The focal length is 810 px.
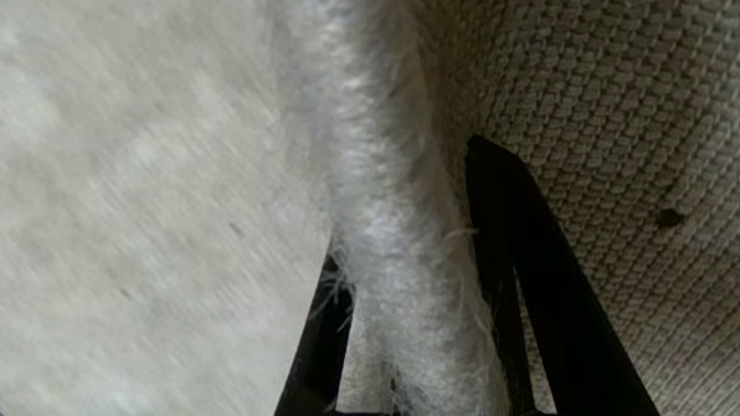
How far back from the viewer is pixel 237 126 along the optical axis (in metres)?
0.347

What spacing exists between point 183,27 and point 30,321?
25.5cm

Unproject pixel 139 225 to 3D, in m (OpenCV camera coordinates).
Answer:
(-0.118, 0.009, 0.405)

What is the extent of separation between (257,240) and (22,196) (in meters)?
0.140

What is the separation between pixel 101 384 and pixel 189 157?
21.2cm

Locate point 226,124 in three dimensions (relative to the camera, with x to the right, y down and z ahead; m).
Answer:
(-0.064, -0.036, 0.348)

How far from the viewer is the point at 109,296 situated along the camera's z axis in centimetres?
44.8

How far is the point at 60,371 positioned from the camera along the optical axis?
1.678 feet

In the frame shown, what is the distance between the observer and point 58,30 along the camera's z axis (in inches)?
13.79

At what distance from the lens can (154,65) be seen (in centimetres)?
34.3

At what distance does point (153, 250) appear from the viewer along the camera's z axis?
412 mm

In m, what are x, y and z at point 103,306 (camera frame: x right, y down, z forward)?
(-0.154, 0.057, 0.455)

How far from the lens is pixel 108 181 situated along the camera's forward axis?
15.51 inches

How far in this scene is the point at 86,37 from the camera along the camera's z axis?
0.347m

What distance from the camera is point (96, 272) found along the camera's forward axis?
44.0 cm
